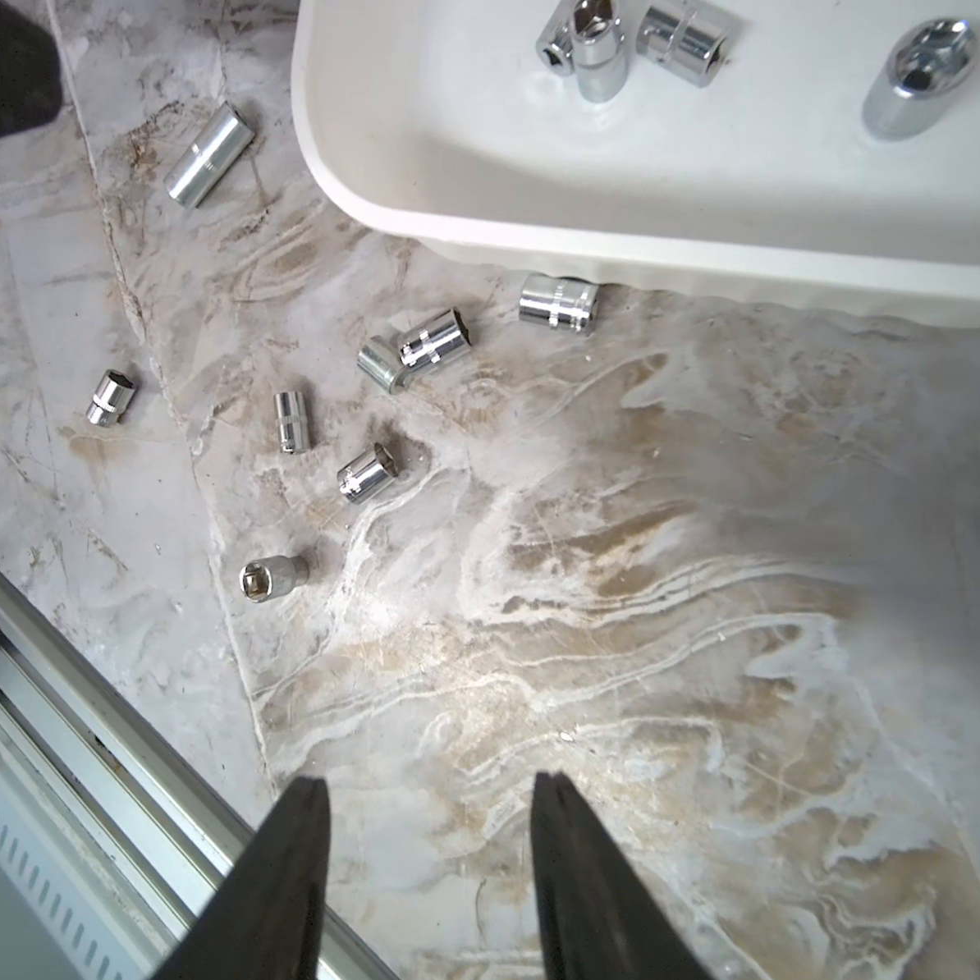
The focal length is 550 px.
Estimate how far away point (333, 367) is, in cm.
24.5
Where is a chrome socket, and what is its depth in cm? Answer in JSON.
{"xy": [222, 141], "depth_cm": 25.1}
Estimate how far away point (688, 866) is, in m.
0.191
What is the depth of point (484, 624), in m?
0.218
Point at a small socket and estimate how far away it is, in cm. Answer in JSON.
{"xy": [112, 395], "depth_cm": 28.1}
